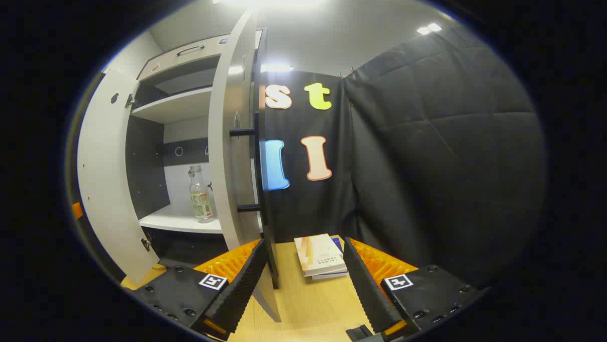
Question: Determine the distance from point (350,113) to the bottle at (200,193). Answer in a sentence.
Answer: The 3D distance between point (350,113) and the bottle at (200,193) comes to 113.7 centimetres.

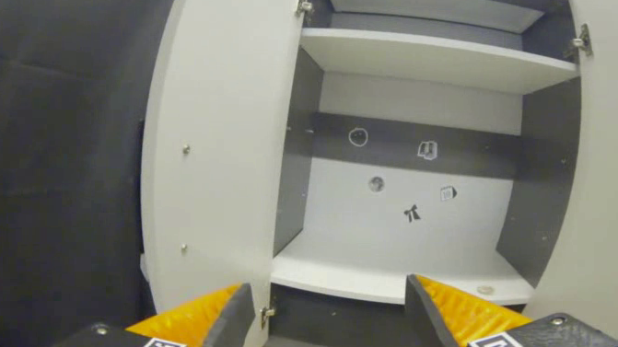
Question: Determine the distance from the cabinet at (419,168) to point (536,109). Answer in a sentence.
Answer: The 3D distance between the cabinet at (419,168) and point (536,109) comes to 32.0 centimetres.

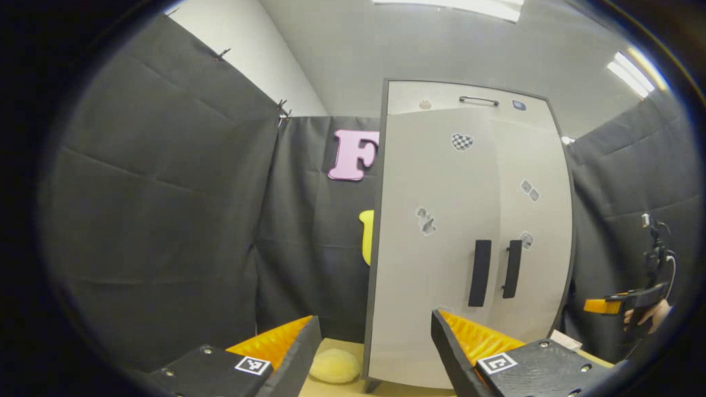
Question: Determine the distance from point (272,144) to point (430,100). Answer in a sentence.
Answer: The 3D distance between point (272,144) and point (430,100) comes to 93.1 centimetres.

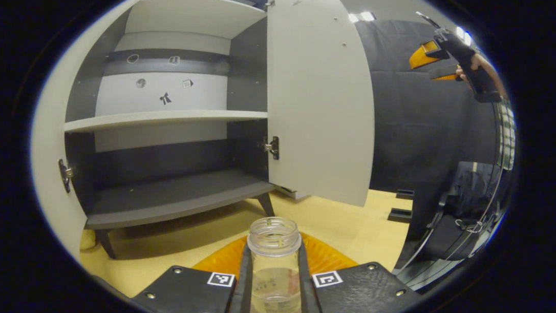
Question: Determine the distance from point (348,161) to the bottle at (273,268). Answer in a sentence.
Answer: The 3D distance between point (348,161) and the bottle at (273,268) comes to 24.5 centimetres.

